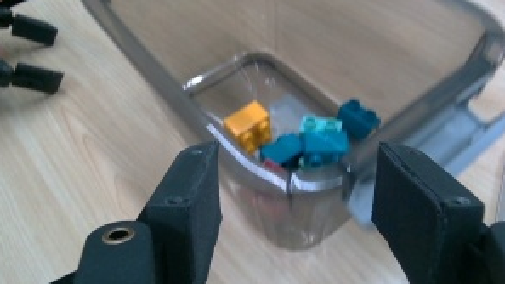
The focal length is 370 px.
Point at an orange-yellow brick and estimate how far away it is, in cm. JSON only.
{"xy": [247, 124], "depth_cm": 28.3}
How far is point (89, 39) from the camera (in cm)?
41.3
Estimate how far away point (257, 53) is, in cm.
37.7
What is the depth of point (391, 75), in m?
0.274
